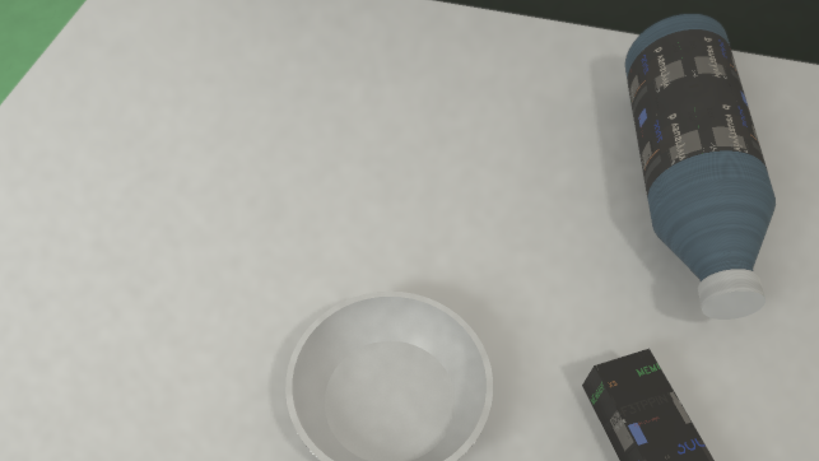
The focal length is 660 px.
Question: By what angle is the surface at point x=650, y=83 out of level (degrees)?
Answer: 61

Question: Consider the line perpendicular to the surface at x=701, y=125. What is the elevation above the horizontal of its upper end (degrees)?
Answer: 70

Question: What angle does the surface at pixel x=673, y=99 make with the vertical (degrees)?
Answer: 50

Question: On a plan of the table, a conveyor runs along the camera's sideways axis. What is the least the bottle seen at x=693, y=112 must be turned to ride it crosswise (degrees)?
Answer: 2

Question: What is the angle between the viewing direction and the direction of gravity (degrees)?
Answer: 37

